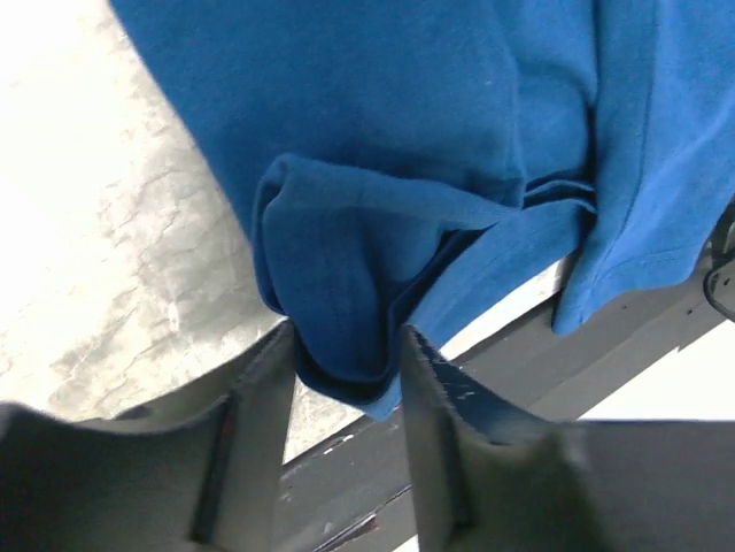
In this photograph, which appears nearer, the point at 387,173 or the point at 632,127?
the point at 387,173

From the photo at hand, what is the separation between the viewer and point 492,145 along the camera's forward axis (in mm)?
142

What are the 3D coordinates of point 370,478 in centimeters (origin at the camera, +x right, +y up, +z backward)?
(0.2, -10.5, -23.6)

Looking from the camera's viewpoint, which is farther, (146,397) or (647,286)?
(647,286)

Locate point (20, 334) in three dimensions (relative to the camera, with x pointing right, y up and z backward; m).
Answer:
(-0.102, -0.016, -0.131)

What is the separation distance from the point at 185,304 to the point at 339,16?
0.099m

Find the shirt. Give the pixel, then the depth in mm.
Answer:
(402, 115), 128 mm

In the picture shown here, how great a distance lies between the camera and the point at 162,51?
0.110 metres

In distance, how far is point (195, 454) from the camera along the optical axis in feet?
0.198

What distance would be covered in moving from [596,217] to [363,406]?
12.3 centimetres

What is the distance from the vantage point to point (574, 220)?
0.636 ft

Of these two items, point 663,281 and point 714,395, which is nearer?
point 663,281

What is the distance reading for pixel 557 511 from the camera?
0.108 feet

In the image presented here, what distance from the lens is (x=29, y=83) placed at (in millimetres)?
105

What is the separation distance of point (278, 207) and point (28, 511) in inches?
3.52

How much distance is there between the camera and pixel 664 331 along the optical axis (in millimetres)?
302

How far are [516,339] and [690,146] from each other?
0.115 metres

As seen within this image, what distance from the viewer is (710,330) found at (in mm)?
335
